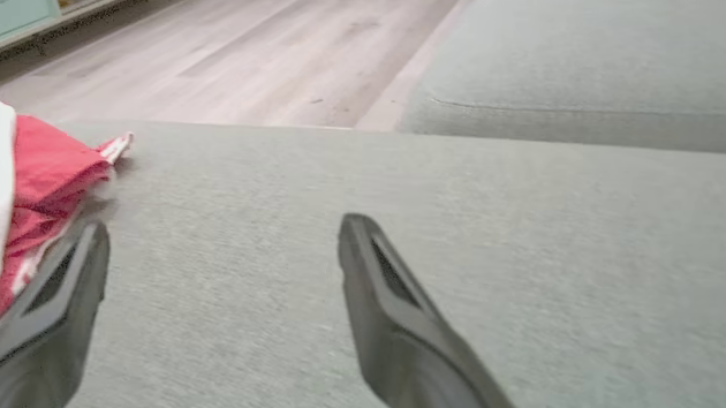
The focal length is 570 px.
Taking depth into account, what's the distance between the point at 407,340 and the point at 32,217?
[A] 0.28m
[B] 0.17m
A

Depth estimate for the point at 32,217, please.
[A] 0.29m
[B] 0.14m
A

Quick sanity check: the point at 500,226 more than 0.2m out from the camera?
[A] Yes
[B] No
A

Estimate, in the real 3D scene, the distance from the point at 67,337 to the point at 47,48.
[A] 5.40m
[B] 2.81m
B

